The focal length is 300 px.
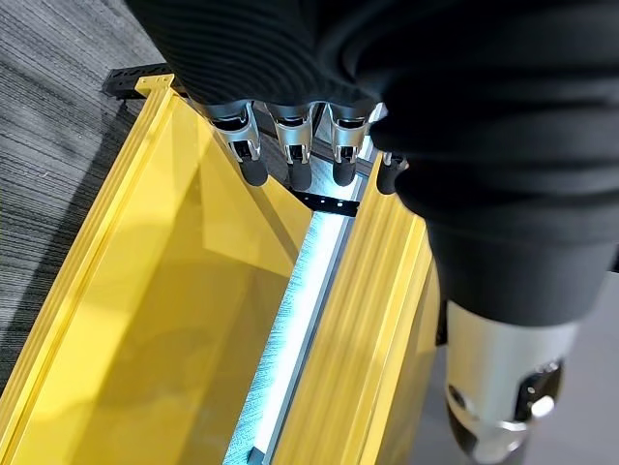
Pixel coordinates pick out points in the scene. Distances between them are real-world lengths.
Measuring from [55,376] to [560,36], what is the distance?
469mm

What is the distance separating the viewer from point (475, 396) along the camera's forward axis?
0.232ft

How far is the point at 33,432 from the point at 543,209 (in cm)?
48.6

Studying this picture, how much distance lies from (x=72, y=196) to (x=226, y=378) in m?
0.416

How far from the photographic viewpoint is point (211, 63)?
2.99 inches

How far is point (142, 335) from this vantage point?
413mm

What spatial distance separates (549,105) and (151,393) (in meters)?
0.532

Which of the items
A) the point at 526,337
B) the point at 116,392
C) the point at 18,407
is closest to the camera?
the point at 526,337

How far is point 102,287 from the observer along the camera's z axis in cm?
36.3

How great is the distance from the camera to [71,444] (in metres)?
0.360

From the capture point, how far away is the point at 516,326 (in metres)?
0.060

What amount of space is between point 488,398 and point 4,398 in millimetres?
469

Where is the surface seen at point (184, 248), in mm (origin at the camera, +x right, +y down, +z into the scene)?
(-194, -2, 445)

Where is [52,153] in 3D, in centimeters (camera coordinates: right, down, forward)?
(-42.4, -15.5, 48.8)

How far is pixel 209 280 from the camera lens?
493 millimetres

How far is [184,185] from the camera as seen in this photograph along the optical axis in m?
0.430

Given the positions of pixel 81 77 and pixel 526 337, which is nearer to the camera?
pixel 526 337

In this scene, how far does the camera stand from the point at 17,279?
0.478 metres

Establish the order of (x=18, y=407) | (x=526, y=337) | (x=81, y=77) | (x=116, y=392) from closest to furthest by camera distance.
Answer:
(x=526, y=337), (x=18, y=407), (x=116, y=392), (x=81, y=77)

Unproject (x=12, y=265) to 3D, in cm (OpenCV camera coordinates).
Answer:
(-47.4, 2.5, 47.0)

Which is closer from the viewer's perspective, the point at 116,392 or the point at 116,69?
the point at 116,392

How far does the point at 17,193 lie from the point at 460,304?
2.091 feet

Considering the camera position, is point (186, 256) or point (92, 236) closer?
point (92, 236)
